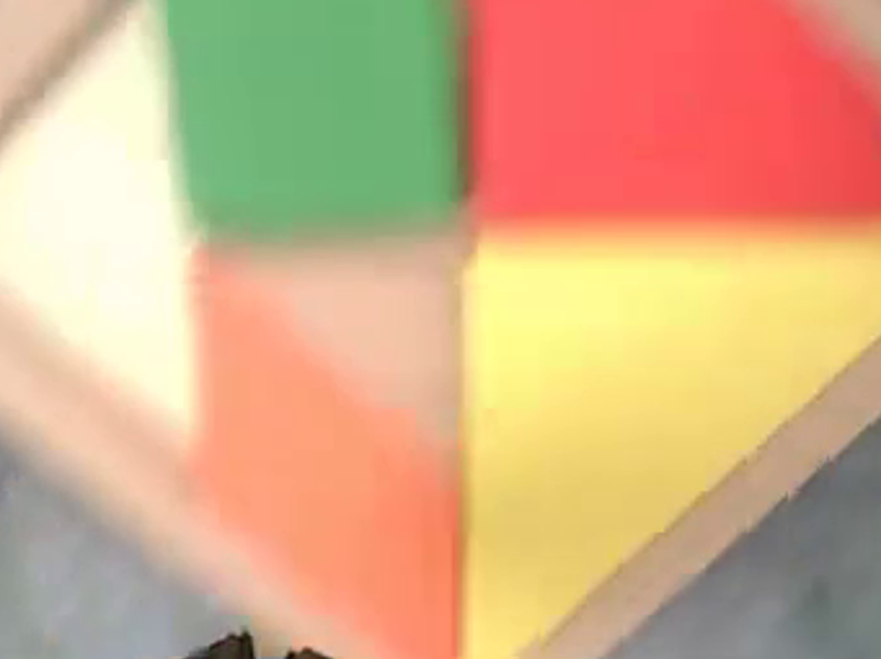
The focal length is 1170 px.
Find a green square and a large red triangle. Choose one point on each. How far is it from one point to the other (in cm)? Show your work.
Green square: at (313, 63), depth: about 14.3 cm
Large red triangle: at (652, 78), depth: about 14.6 cm
Gap in the image plane: about 4.2 cm
Depth gap = 14.6 - 14.3 = 0.3 cm
Total distance = sqrt(gap in the image plane^2 + depth gap^2) = sqrt(4.2^2 + 0.3^2) = 4.2 cm
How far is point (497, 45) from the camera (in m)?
0.144
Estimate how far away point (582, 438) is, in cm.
16.2
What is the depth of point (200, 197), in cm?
14.7
